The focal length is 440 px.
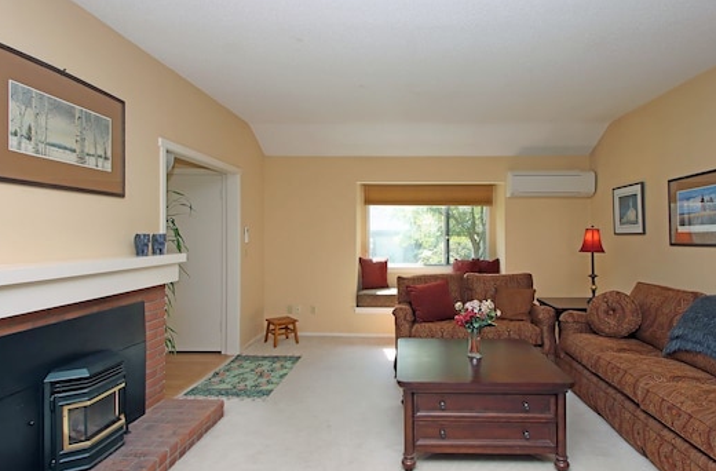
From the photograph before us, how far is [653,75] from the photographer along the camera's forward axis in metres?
3.39

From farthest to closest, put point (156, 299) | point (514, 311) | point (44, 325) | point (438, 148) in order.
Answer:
point (438, 148) → point (514, 311) → point (156, 299) → point (44, 325)

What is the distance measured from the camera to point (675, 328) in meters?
2.95

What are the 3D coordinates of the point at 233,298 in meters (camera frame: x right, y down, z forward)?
(-1.35, 0.69, 4.95)

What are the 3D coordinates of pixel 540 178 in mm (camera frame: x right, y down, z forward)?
(2272, -708, 5391)

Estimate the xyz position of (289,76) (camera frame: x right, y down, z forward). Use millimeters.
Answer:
(-535, -1269, 3624)

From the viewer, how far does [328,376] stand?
161 inches

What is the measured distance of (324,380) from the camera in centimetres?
397

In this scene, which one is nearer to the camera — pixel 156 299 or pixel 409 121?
pixel 156 299

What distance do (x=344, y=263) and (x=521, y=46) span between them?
11.5 feet

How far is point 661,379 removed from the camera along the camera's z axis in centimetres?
244

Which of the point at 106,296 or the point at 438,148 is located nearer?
the point at 106,296

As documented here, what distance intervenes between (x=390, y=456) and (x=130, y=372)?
1.69 meters

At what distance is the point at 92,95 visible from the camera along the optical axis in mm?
2663

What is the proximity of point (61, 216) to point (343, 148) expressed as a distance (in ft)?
11.9

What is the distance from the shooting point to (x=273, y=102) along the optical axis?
438 cm

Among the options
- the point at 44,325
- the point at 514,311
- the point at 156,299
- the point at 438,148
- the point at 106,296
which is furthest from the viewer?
the point at 438,148

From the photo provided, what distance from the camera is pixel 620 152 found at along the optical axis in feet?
15.3

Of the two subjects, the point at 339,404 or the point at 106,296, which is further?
the point at 339,404

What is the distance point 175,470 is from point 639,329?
3.49 metres

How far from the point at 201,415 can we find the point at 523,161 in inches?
181

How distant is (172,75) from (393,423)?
308 centimetres

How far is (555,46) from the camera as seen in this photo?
291 cm
